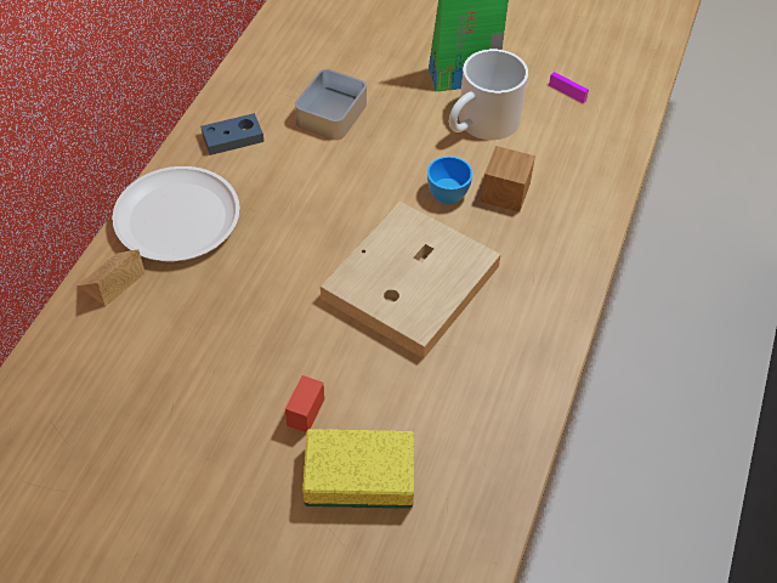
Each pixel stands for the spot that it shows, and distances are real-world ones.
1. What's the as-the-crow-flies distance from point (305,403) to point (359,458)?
7.8 cm
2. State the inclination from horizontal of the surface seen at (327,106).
0°
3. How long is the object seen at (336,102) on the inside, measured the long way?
7.4 cm
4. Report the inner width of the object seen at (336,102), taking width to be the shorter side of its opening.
5.9 cm
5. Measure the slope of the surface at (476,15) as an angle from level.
90°
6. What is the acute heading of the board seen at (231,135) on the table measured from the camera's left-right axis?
21°
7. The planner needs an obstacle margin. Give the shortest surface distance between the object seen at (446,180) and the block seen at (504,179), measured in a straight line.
1.3 cm
